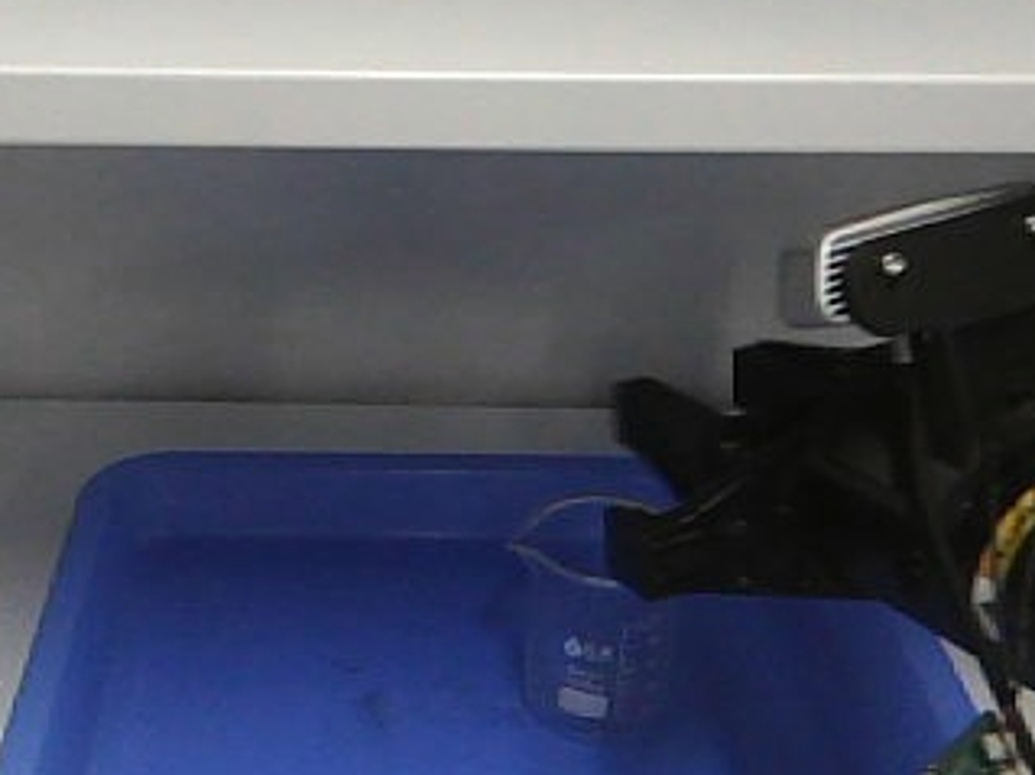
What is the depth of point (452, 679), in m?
0.61
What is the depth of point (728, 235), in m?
0.78
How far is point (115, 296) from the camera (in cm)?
80.2
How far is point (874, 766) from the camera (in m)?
0.57
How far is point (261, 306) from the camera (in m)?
0.81
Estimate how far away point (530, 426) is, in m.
0.79
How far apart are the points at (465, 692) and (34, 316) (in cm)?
32.3
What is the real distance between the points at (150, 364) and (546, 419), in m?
0.20
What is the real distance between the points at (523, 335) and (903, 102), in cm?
43.8
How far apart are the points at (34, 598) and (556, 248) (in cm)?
30.5
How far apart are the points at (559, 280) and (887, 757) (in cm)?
30.1
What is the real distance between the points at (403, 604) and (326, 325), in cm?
20.1
